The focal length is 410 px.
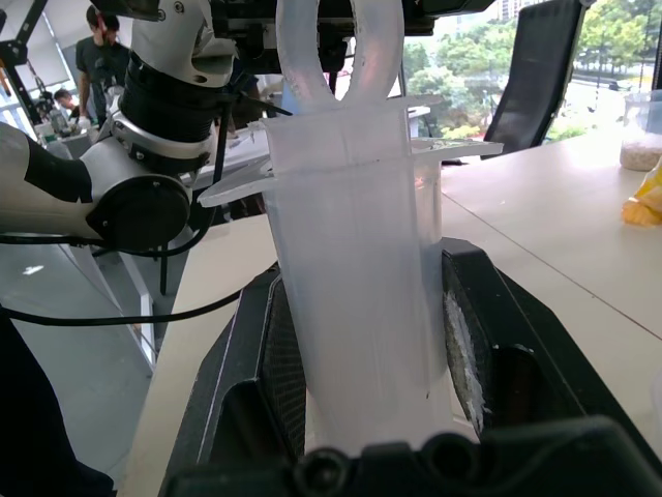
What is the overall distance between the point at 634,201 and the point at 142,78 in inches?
17.99

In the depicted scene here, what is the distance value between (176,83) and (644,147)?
0.58 metres

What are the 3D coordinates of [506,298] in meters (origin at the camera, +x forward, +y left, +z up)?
(0.068, -0.030, -0.009)

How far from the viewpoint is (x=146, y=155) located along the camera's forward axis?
27.2 cm

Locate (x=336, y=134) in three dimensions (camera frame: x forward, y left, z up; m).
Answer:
(0.071, -0.002, 0.019)

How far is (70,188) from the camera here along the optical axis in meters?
0.27

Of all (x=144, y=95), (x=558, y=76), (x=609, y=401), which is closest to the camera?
(x=609, y=401)

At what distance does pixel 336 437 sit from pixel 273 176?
0.06 m

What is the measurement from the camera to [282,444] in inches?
2.58

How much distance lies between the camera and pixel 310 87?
0.07m

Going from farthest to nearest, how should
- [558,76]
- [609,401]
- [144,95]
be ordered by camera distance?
1. [558,76]
2. [144,95]
3. [609,401]

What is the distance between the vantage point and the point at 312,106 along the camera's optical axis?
0.07 meters

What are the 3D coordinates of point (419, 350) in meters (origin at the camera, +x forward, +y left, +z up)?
(0.084, -0.019, -0.021)

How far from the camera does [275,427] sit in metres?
0.07

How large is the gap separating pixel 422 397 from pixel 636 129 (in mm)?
620

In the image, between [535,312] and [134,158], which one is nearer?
[535,312]

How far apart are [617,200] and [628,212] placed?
0.10m

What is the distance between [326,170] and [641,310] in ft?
1.16

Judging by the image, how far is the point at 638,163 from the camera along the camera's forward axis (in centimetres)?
54.7

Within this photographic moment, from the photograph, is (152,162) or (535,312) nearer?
(535,312)

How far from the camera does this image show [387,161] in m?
0.07

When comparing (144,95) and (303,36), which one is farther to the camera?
(144,95)

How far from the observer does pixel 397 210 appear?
0.07m
